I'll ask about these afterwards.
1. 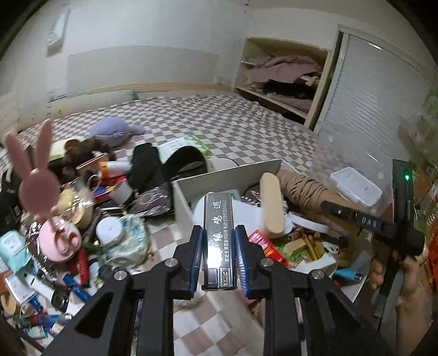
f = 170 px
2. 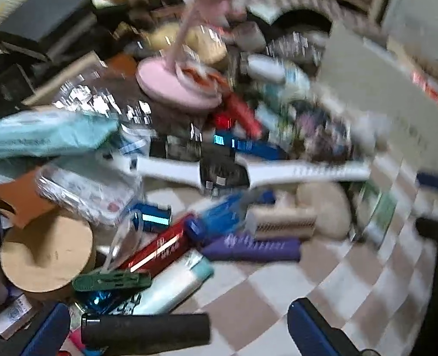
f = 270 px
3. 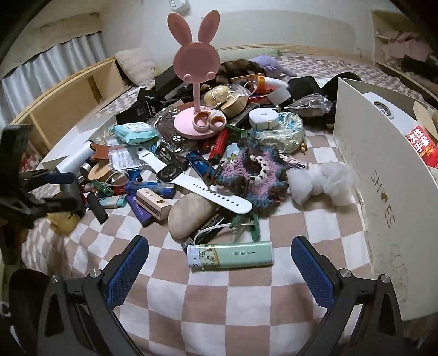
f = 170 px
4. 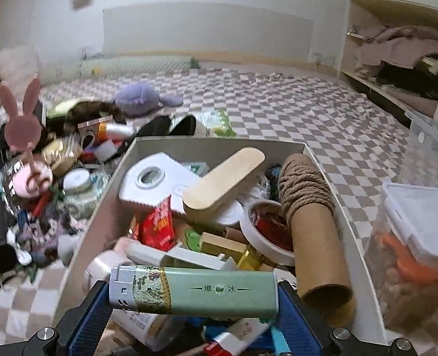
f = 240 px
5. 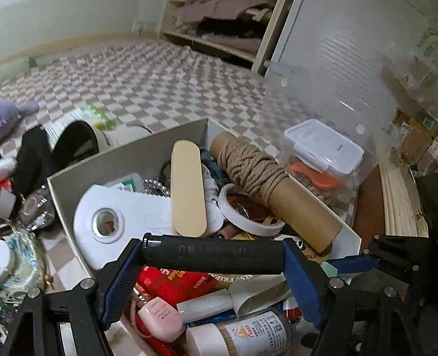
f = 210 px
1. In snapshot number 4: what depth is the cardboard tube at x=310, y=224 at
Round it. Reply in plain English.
Maybe 19 cm.
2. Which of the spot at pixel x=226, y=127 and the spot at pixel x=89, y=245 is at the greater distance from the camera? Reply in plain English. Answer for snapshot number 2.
The spot at pixel x=226, y=127.
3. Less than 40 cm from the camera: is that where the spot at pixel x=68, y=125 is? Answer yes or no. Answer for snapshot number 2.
Yes.
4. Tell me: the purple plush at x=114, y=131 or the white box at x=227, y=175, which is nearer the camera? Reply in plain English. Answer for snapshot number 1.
It looks like the white box is nearer.
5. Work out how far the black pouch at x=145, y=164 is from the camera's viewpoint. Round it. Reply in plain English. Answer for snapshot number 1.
The black pouch at x=145, y=164 sits about 37 cm away.
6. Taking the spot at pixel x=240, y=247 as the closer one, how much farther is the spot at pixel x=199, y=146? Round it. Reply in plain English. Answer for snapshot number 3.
By about 14 cm.
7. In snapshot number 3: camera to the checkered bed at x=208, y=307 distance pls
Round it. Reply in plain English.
Close to 12 cm.
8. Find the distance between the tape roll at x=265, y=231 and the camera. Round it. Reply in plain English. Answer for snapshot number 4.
Roughly 22 cm from the viewpoint.
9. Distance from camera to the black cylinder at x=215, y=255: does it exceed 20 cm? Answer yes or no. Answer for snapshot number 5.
No.
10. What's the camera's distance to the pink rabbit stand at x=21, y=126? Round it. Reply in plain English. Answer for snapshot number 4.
It's 31 cm away.
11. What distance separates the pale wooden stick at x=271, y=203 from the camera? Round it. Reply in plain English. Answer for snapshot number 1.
Roughly 25 cm.
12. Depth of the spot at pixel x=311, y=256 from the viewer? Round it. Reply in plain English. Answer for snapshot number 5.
20 cm or so.
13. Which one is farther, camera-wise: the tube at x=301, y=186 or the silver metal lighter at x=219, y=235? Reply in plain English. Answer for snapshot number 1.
It would be the tube.
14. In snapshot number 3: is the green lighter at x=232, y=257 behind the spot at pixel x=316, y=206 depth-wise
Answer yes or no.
No.
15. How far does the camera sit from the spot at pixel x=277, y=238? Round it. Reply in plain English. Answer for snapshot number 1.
Close to 24 cm.
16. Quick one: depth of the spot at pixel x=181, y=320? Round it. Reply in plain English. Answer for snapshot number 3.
I'd estimate 11 cm.
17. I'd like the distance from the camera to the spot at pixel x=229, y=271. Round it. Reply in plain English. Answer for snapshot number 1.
10 cm or so.
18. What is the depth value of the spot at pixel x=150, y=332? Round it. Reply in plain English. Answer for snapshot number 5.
13 cm, roughly.
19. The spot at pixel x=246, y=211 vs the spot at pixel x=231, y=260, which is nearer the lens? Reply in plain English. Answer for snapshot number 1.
The spot at pixel x=231, y=260 is the nearer one.
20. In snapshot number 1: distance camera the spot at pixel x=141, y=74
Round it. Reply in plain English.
Maybe 87 cm.
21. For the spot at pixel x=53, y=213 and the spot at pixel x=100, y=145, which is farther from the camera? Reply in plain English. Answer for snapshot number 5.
The spot at pixel x=100, y=145, it's more distant.
